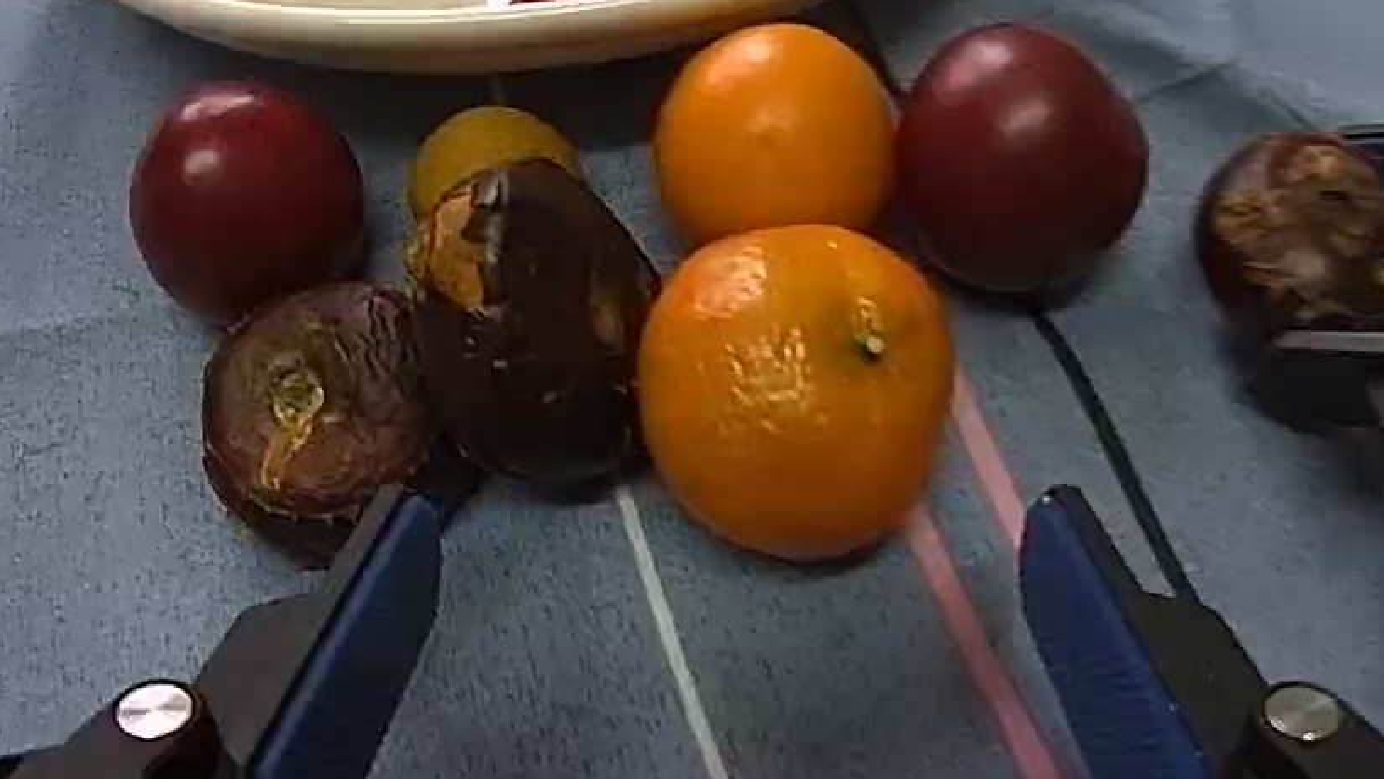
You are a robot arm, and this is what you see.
1. Direction check: does moving the big orange mandarin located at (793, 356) to the dark shrivelled fruit located at (1301, 226) mean going left or right in the image?
right
2. Is a gripper opening of 0.09m too small to fit around the big orange mandarin? Answer yes or no.
no
3. If the robot picked up the big orange mandarin, which way would it have to carry it in the image to reach the dark shrivelled fruit located at (1301, 226), down or up?
up
